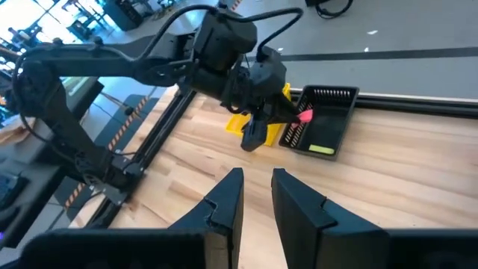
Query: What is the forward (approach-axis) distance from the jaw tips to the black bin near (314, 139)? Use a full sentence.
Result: Ignoring sideways offset, the black bin near (314, 139) is ahead of the fingertips along the tool axis by 376 millimeters.
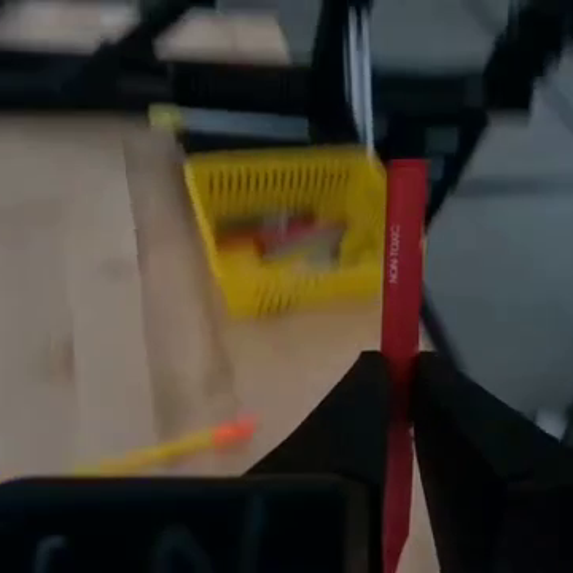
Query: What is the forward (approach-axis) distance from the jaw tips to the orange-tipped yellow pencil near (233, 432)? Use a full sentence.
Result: Ignoring sideways offset, the orange-tipped yellow pencil near (233, 432) is ahead of the fingertips along the tool axis by 169 millimeters.
